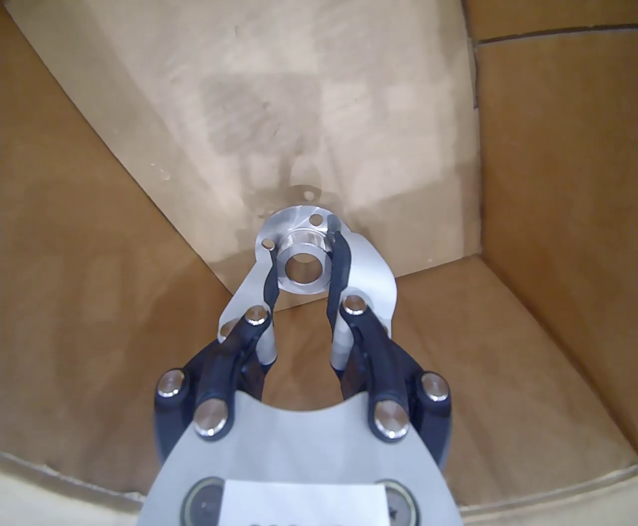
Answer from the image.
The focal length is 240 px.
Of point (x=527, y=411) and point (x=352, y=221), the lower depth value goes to point (x=527, y=411).
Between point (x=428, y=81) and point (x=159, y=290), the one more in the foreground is point (x=428, y=81).
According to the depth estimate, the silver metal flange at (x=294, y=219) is 13.4 cm from the camera.
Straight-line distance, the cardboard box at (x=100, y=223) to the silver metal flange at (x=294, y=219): 10.9 cm.
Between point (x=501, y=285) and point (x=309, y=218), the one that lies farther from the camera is point (x=501, y=285).
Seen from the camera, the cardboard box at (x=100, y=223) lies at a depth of 12.8 cm.
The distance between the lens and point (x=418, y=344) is 15.7 cm.
